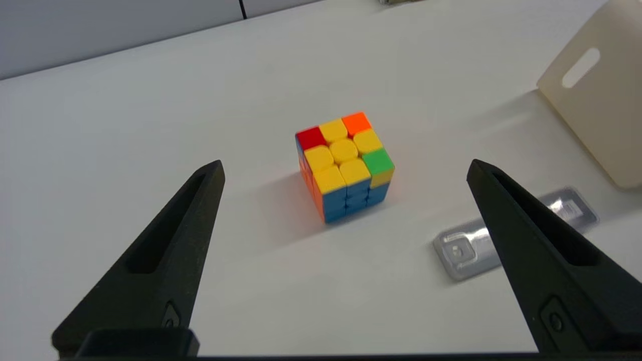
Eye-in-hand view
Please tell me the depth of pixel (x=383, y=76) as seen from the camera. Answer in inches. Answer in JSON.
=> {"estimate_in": 13.5}
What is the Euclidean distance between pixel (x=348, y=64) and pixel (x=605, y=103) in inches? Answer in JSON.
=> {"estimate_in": 9.2}
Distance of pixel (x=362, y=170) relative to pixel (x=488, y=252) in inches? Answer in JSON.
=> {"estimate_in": 4.4}
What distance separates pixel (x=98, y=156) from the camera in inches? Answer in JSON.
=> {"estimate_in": 12.0}
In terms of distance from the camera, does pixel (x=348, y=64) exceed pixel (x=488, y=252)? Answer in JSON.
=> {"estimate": true}
